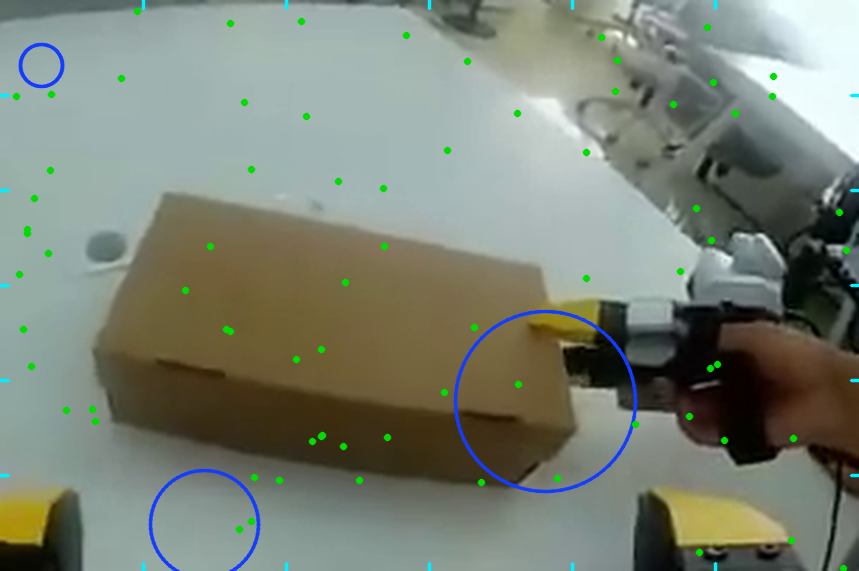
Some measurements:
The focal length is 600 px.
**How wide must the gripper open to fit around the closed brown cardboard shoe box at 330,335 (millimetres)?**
168 mm, roughly.

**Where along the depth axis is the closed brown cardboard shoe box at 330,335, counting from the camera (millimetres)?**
Approximately 363 mm.

